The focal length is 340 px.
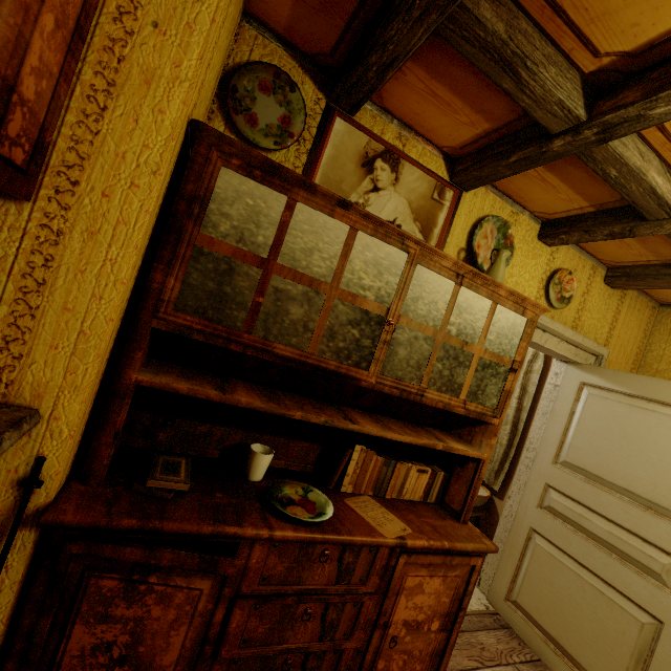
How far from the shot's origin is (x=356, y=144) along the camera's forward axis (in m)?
1.77

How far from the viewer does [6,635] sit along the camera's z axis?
1.01 m

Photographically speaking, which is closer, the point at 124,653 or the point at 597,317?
the point at 124,653

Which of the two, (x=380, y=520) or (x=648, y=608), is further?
(x=648, y=608)

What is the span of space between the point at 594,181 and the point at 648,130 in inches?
16.3

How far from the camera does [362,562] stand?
143 cm

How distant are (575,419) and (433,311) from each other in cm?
192

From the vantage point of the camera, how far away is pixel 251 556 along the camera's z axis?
1.22 metres

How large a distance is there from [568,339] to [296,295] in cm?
232

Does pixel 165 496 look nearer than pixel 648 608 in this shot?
Yes

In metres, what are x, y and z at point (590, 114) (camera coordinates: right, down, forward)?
(0.99, -0.86, 1.30)

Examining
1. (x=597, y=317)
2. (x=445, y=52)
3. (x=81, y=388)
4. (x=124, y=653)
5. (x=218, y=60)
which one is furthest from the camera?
(x=597, y=317)

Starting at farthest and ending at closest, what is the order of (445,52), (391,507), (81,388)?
(391,507) → (445,52) → (81,388)

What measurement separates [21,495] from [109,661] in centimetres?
60

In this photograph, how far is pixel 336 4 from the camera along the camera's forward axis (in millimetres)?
1318

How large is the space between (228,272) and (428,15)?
1085 mm

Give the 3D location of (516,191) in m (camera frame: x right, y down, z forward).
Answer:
(1.14, -0.91, 2.12)

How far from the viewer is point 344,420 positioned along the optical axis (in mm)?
1474

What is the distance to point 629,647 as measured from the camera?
1.98m

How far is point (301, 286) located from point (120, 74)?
781 mm

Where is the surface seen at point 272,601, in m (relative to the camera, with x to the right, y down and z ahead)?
(-0.24, 0.99, 1.25)

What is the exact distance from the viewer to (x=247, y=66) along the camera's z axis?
1.50 m

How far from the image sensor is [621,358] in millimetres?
2939
